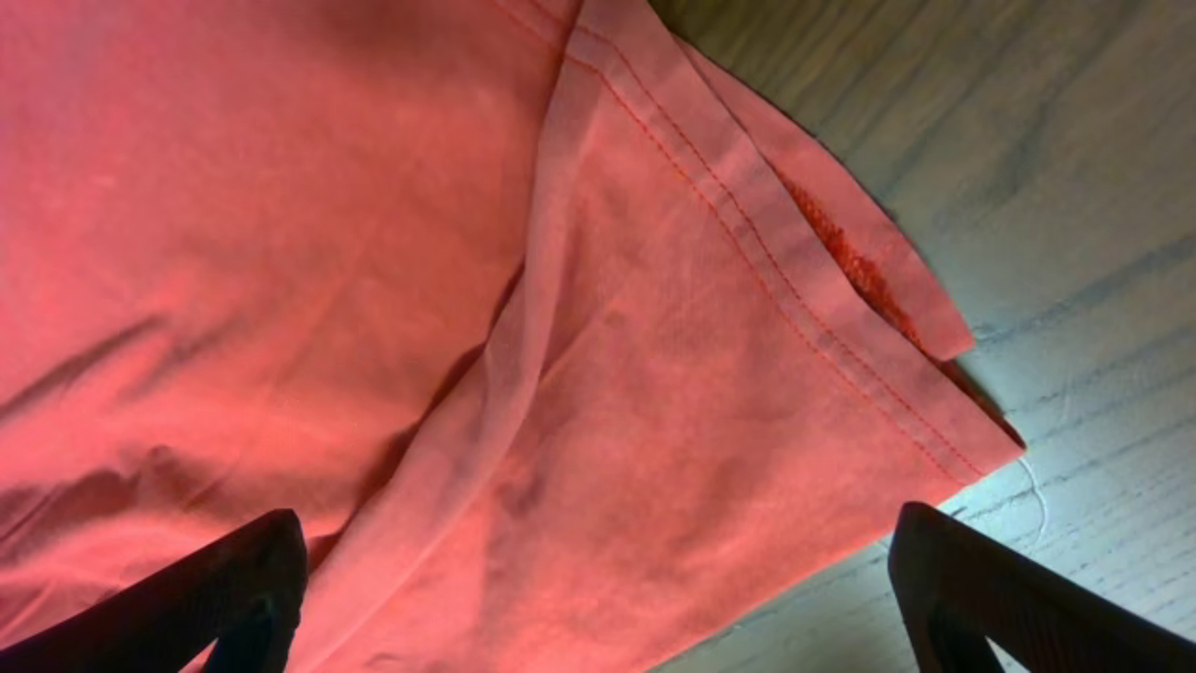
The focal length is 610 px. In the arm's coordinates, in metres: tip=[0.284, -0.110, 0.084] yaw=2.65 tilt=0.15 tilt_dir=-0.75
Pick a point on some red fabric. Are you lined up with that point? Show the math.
Red fabric: pixel (430, 298)
Spot straight below the gripper: (639, 338)
Offset right in the image ~ -0.067 m
Offset up in the image ~ 0.006 m
Image right, in the arm's axes = (cos(yaw), sin(yaw)) = (cos(2.65), sin(2.65)) = (-0.882, 0.472)
Image up, in the arm's axes = (-sin(yaw), cos(yaw)) = (-0.472, -0.882)
Move = offset right * image right + offset up * image up = -0.067 * (-0.882, 0.472) + 0.006 * (-0.472, -0.882) = (0.056, -0.037) m
Target = tip + move = (0.284, -0.110) + (0.056, -0.037) = (0.340, -0.147) m
Distance to move = sqrt(0.056**2 + (-0.037)**2) = 0.067 m
Lined up (within 0.02 m)? 0.067 >= 0.02, so no
